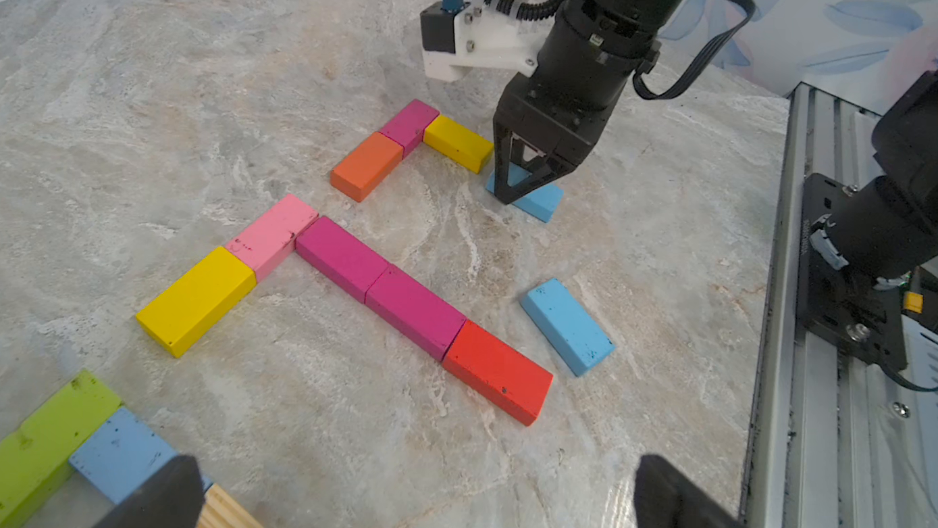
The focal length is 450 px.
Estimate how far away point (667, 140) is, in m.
0.465
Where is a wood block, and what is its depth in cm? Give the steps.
Location: (7, 485)
Edge pixels: (20, 425), (67, 477)
Apparent span = sqrt((67 - 20)**2 + (477 - 425)**2) = 70 px
True span ~ 3.2 cm
Depth = focal length * true span / apparent span = 450 * 3.2 / 70 = 20.6 cm
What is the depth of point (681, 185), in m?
0.424
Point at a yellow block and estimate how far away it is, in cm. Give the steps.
Location: (192, 304)
Edge pixels: (179, 279), (217, 320)
Apparent span = sqrt((217 - 179)**2 + (320 - 279)**2) = 56 px
True span ~ 3.3 cm
Depth = focal length * true span / apparent span = 450 * 3.3 / 56 = 26.5 cm
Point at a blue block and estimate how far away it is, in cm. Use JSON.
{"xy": [552, 307], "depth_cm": 30.1}
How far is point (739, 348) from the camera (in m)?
0.322
